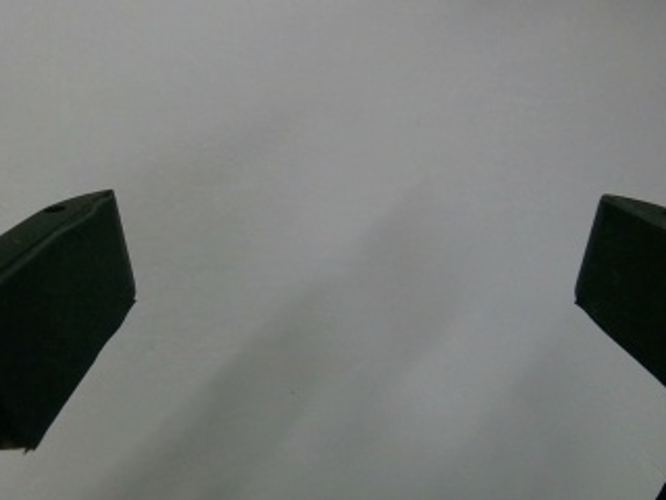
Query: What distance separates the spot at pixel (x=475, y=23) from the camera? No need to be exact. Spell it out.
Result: Twenty-two centimetres
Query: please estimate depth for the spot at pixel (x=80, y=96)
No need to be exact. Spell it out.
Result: Eighteen centimetres
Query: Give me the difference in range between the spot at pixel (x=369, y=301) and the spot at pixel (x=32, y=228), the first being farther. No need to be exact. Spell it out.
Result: Nine centimetres
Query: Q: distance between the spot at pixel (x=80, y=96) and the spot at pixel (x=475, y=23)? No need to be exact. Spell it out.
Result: Nineteen centimetres
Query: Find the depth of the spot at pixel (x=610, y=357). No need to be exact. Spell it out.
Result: Sixteen centimetres
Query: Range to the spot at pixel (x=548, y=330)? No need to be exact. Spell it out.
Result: Sixteen centimetres
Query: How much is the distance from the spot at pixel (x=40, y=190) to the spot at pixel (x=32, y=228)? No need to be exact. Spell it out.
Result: Eleven centimetres
